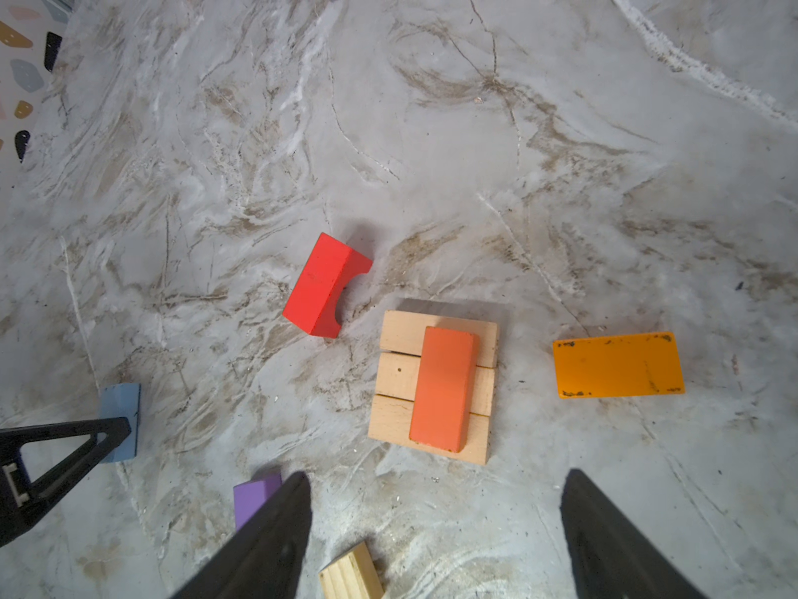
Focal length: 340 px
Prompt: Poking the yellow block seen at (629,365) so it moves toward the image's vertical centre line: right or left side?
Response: right

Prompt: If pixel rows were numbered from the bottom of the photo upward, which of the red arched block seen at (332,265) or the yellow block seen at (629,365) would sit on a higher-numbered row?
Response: the red arched block

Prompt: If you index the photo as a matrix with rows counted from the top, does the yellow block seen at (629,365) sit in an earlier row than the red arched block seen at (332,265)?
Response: no

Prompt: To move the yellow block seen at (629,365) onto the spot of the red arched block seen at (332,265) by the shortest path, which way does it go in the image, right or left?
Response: left

